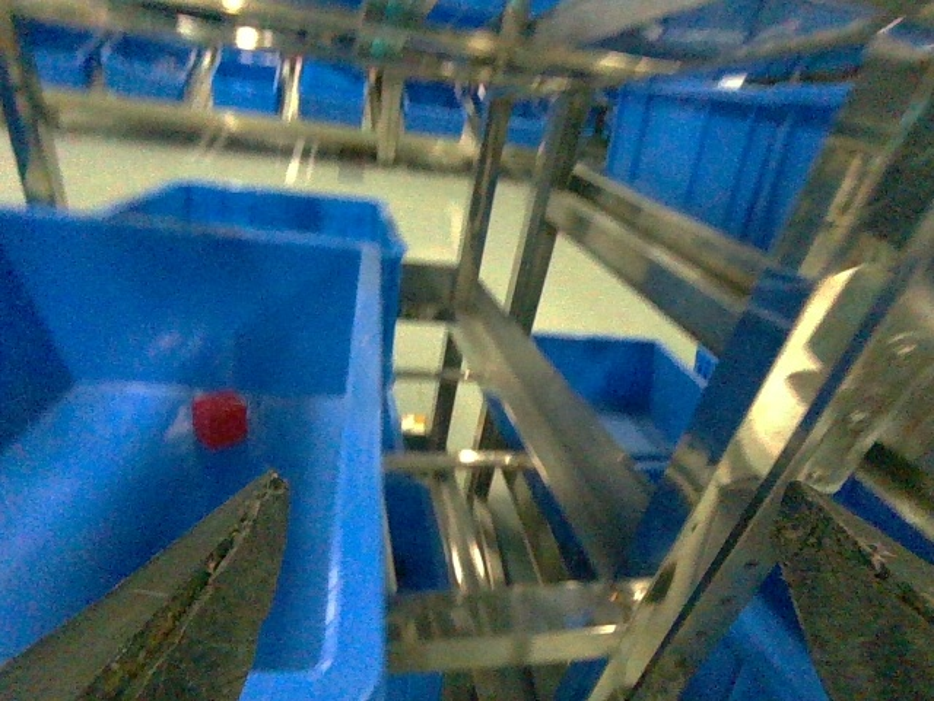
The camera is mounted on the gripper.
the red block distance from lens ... 20.4 inches
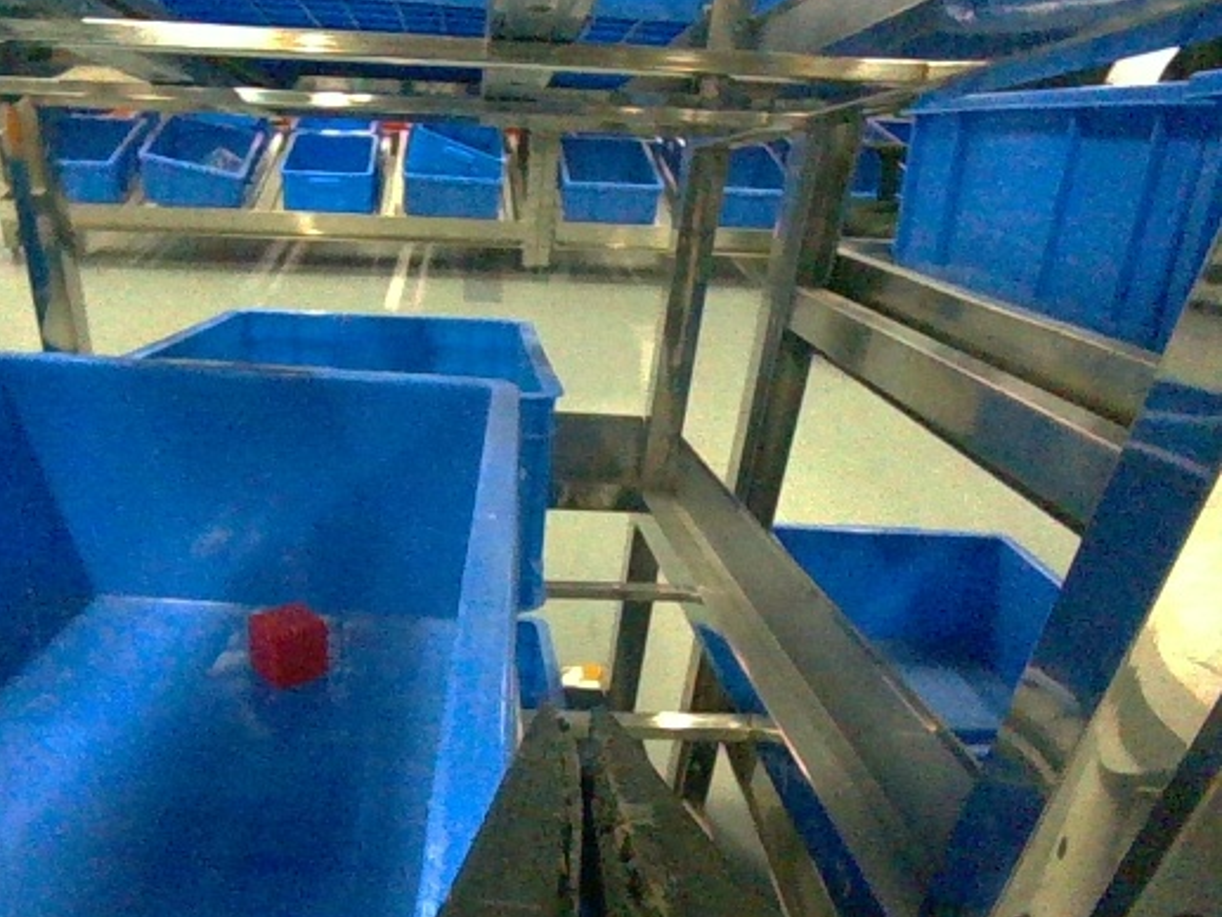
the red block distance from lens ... 22.3 inches
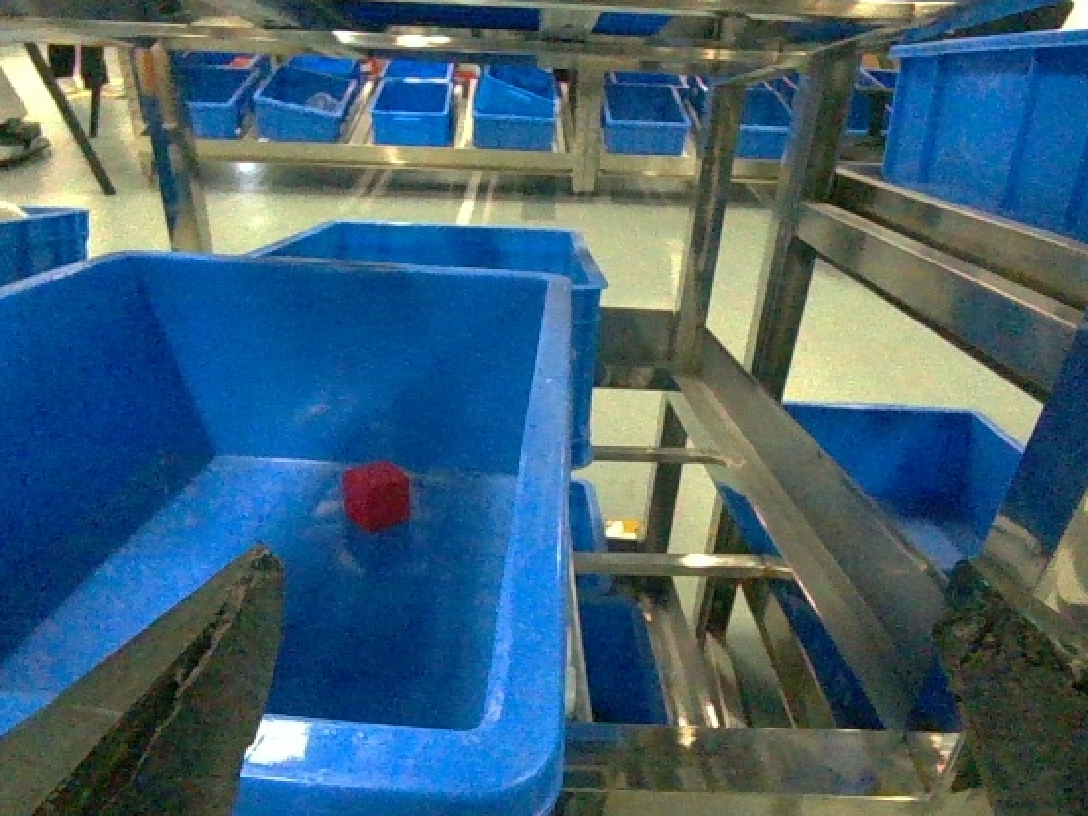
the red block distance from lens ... 22.0 inches
